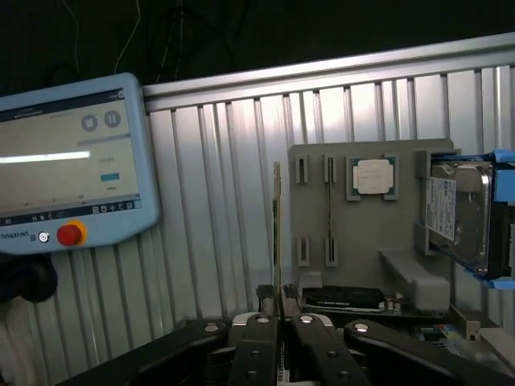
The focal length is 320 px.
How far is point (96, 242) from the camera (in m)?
0.44
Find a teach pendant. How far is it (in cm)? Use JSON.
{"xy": [73, 161], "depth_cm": 44.0}
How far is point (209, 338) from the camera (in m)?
0.10
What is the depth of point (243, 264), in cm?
45.6
